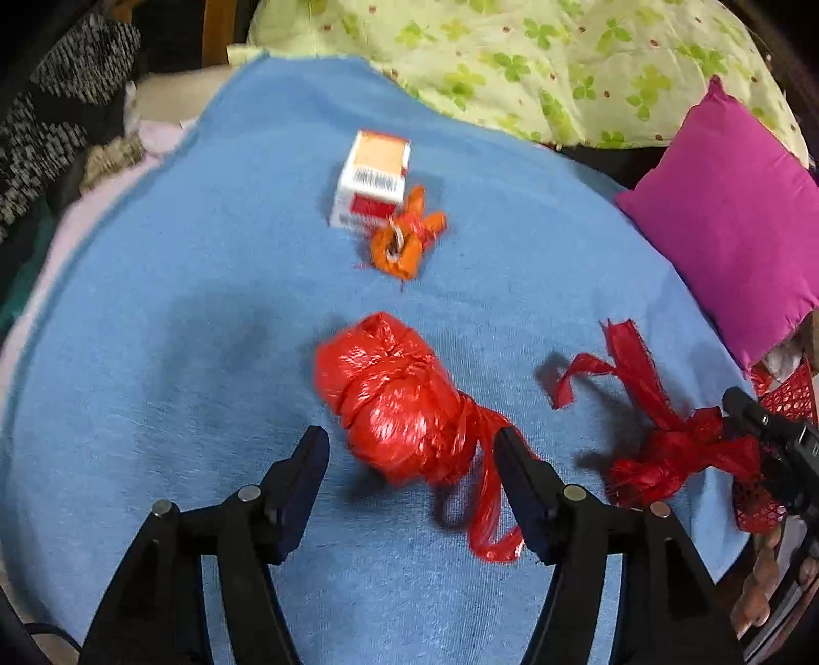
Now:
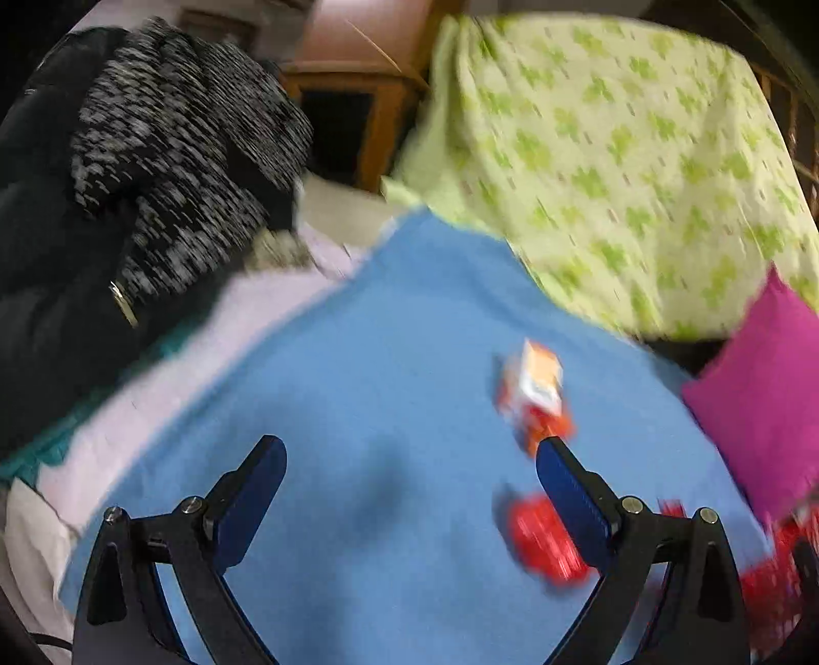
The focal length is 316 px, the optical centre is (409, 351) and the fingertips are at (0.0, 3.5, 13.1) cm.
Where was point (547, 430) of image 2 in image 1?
[389, 224]
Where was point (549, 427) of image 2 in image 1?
[390, 223]
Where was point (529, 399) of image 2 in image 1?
[351, 191]
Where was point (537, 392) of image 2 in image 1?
[364, 180]
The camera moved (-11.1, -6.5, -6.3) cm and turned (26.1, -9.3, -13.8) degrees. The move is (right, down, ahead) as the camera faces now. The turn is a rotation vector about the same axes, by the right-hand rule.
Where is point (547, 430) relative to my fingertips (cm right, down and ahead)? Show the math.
Match in image 1: (389, 224)
Lens distortion: too large to triangulate
Estimated depth ≈ 30.0 cm
Right of the camera ≈ 14.4 cm
Down from the camera ≈ 8.2 cm
Offset = (right, down, depth) - fingertips = (14.4, 8.2, 30.0) - (0.0, 3.5, 13.1) = (14.4, 4.7, 16.9) cm
Is that point where the fingertips would close? no
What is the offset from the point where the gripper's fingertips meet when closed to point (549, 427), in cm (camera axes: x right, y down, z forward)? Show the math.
Match in image 1: (390, 223)
Lens distortion: too large to triangulate
Estimated depth ≈ 30.1 cm
Right of the camera ≈ 14.7 cm
Down from the camera ≈ 8.0 cm
Offset = (right, down, depth) - fingertips = (14.7, 8.0, 30.1) - (0.0, 3.5, 13.1) = (14.7, 4.5, 17.0) cm
Is that point where the fingertips would close? no
